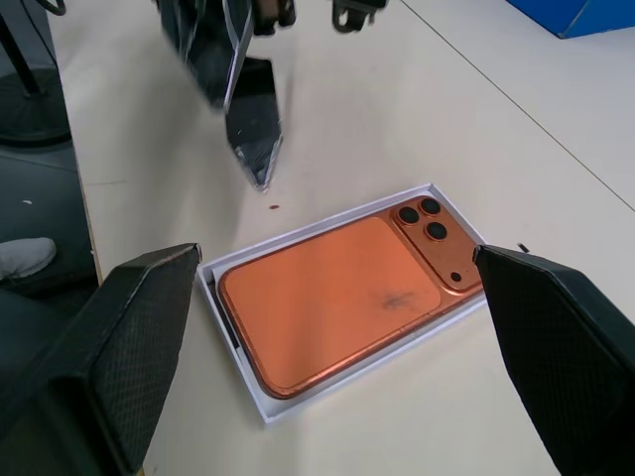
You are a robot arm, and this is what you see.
Identify the one closer to the camera: the spot at pixel (524, 398) or the spot at pixel (544, 33).
spot at pixel (524, 398)
Compute the depth of the spot at pixel (359, 370) in camera coordinates. I need it in mm.
214
The spot at pixel (411, 350) to the spot at pixel (273, 341), how far, in mm?
80
Give me the range from the camera to the spot at pixel (386, 183). I need it in mm.
312
Which has more distance from the camera: the spot at pixel (504, 331) or the spot at pixel (411, 350)?
spot at pixel (411, 350)
What's the depth of the spot at pixel (273, 341) in this frame, in mm?
214
